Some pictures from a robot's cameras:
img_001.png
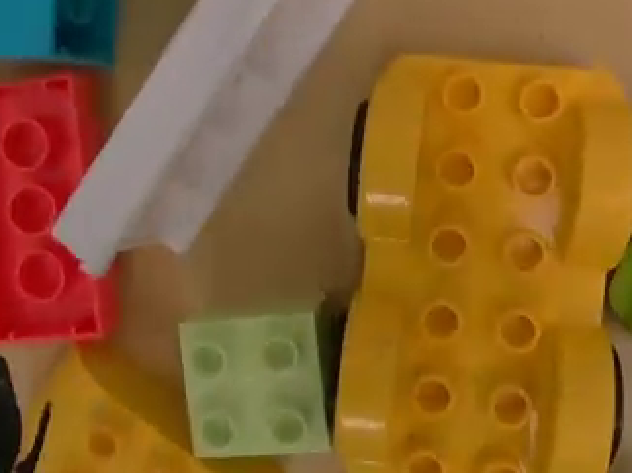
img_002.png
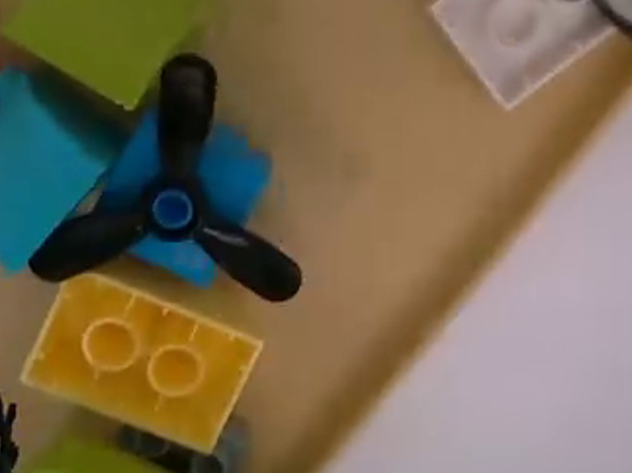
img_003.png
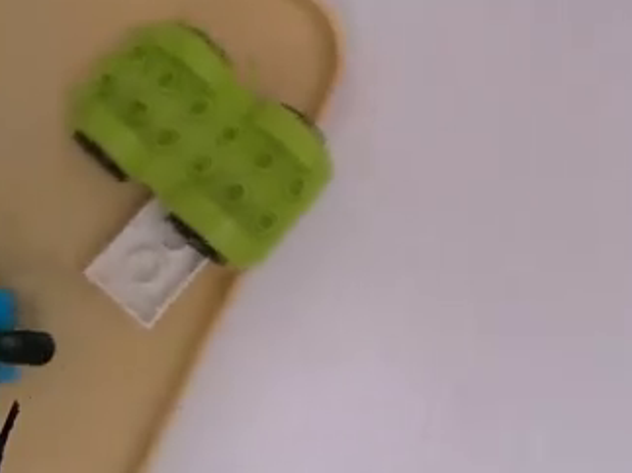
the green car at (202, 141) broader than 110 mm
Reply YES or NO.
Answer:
NO
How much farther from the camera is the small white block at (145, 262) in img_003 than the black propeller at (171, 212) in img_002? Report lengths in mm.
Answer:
124 mm
